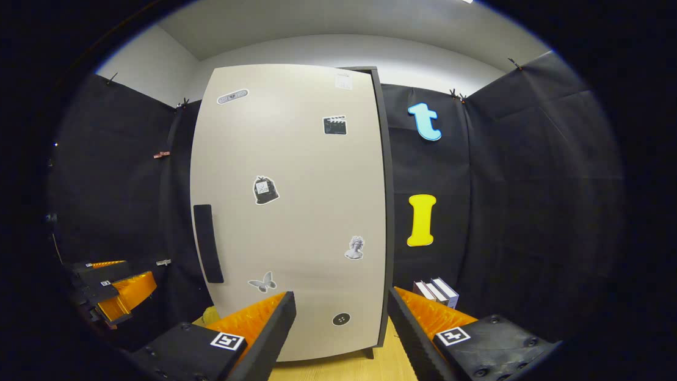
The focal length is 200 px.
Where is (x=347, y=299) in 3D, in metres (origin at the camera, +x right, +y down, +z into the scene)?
(0.020, 0.254, 0.346)

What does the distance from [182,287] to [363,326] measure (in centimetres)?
100.8

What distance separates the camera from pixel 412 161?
37.28 inches

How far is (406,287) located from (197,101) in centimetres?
175.7

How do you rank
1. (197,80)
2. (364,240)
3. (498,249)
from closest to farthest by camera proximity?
(364,240)
(498,249)
(197,80)

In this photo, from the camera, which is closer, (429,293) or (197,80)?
(429,293)

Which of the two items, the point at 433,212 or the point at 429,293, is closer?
the point at 429,293

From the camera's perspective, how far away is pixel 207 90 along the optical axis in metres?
0.266

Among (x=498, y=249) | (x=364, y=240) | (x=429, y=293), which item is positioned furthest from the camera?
(x=498, y=249)

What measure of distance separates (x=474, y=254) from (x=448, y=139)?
0.742 meters

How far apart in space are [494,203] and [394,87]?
2.977ft

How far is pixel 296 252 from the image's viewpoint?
31.9 cm

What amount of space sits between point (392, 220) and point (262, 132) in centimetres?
30.9

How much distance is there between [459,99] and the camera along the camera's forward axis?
0.975m

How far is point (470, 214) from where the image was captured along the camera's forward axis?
3.018 feet

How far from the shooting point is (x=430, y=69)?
1020mm

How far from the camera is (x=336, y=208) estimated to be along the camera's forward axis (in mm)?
348

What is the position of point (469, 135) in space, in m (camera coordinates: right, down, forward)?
(0.781, -0.393, 0.942)

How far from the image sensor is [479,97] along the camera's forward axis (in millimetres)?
785

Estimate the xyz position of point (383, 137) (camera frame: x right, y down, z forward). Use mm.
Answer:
(92, -126, 383)

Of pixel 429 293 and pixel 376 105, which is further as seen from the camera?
pixel 429 293

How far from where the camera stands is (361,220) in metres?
0.362

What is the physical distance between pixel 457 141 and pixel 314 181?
1.001 m
